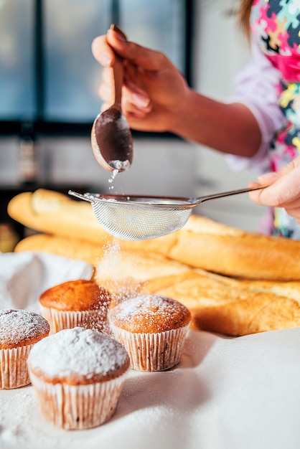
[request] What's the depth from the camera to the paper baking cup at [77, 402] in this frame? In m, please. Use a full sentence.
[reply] From the viewpoint of this photo, the paper baking cup at [77, 402] is 0.482 m away.
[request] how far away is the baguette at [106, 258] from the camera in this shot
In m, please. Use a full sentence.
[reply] The depth of the baguette at [106, 258] is 0.651 m.
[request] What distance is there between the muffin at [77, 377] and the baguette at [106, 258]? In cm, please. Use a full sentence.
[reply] The distance of the muffin at [77, 377] from the baguette at [106, 258] is about 18.4 cm.
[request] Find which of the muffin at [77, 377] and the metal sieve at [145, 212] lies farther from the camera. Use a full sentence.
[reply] Comparing the muffin at [77, 377] with the metal sieve at [145, 212], the object at greater depth is the metal sieve.
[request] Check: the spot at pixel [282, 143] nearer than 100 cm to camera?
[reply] yes
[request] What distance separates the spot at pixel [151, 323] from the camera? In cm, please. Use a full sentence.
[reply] The spot at pixel [151, 323] sits 56.5 cm from the camera.
